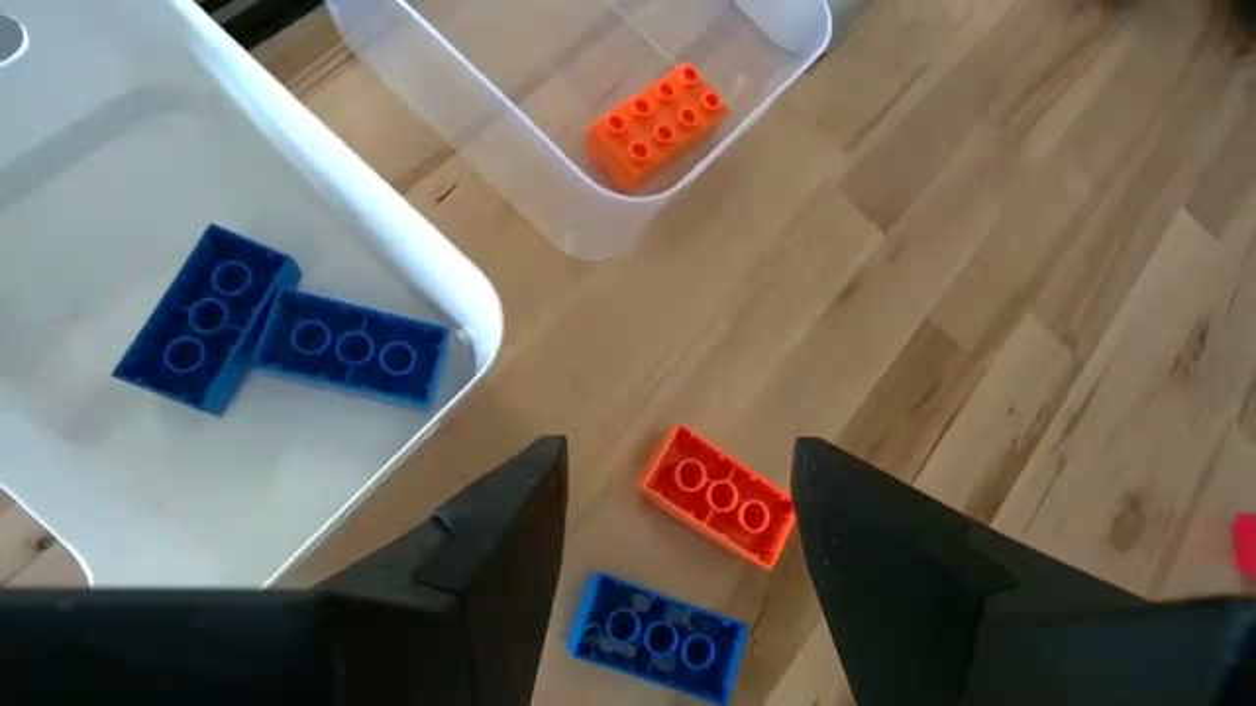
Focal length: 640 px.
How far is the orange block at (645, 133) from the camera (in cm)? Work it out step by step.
Physical span ≈ 6.6 cm
Opposite edges: (599, 167), (708, 87)
Span in the image = sqrt((708 - 599)^2 + (167 - 87)^2) = 135 px
Distance = focal length * physical span / span in the image = 640 * 6.6 / 135 = 31.3 cm
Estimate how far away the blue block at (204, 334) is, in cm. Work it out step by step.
Physical span ≈ 6.3 cm
Opposite edges: (166, 395), (261, 246)
Span in the image = sqrt((261 - 166)^2 + (395 - 246)^2) = 177 px
Distance = focal length * physical span / span in the image = 640 * 6.3 / 177 = 22.8 cm
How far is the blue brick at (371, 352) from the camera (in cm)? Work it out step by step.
Physical span ≈ 6.5 cm
Opposite edges: (266, 327), (441, 370)
Span in the image = sqrt((441 - 266)^2 + (370 - 327)^2) = 180 px
Distance = focal length * physical span / span in the image = 640 * 6.5 / 180 = 23.1 cm
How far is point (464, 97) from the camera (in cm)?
23.9
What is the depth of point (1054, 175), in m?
0.379
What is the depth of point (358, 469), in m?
0.252
